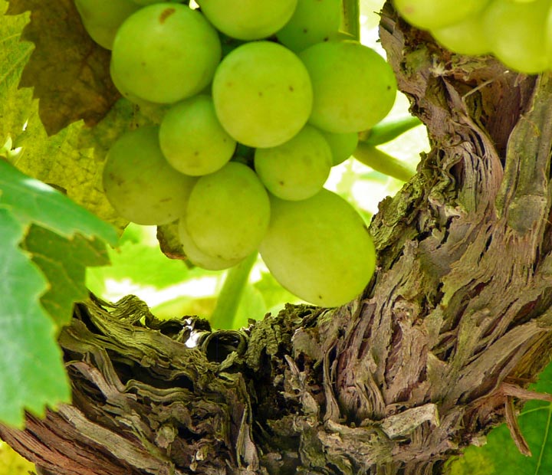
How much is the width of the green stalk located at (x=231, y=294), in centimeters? About 0.6 cm.
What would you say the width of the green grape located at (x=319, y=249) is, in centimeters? My estimate is 1.8 cm.
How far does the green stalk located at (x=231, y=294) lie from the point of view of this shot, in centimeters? 31.2 cm, roughly.
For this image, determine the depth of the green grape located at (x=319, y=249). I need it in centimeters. Around 19.4 cm.
